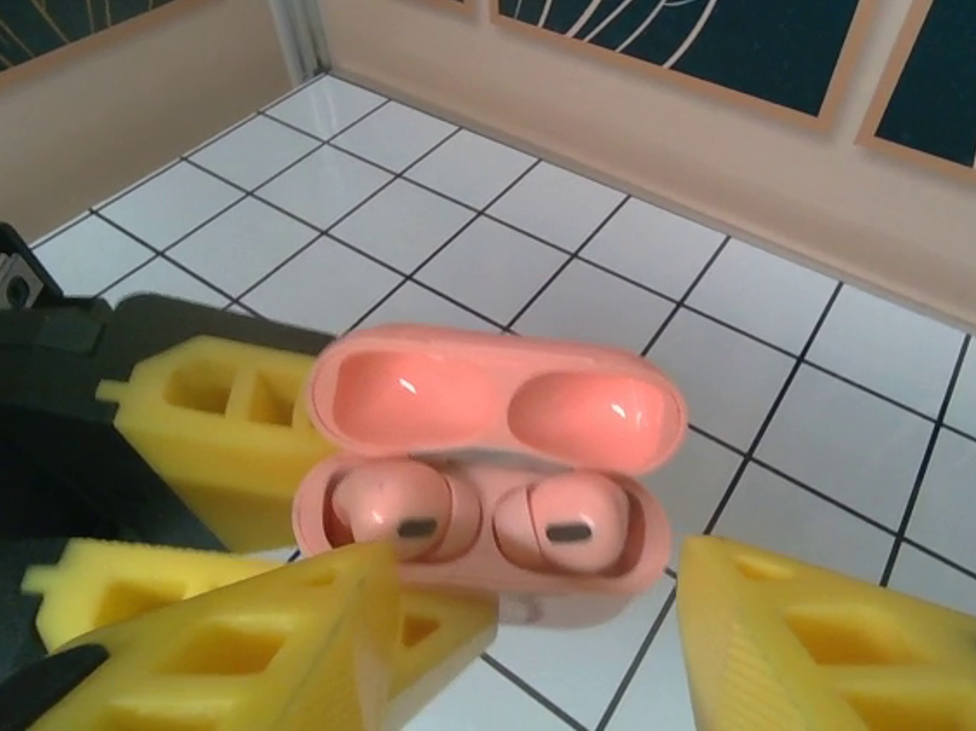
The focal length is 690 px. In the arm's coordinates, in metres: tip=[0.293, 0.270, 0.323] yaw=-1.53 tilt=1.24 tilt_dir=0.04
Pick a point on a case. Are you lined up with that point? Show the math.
Case: at (491, 549)
Spot straight below the gripper: (538, 608)
Error right in the picture ≈ -0.007 m
Error up in the picture ≈ 0.007 m
Picture right, in the arm's axes = (cos(yaw), sin(yaw)) = (cos(-1.53), sin(-1.53)) = (0.041, -0.999)
Picture up, in the arm's axes = (-sin(yaw), cos(yaw)) = (0.999, 0.041)
Move = error right × picture right + error up × picture up = -0.007 × (0.041, -0.999) + 0.007 × (0.999, 0.041) = (0.007, 0.007) m
Target = tip + move = (0.293, 0.270) + (0.007, 0.007) = (0.300, 0.277) m
Distance to move = √(0.007² + 0.007²) = 0.010 m
Lined up (within 0.02 m)? 0.010 < 0.02, so yes
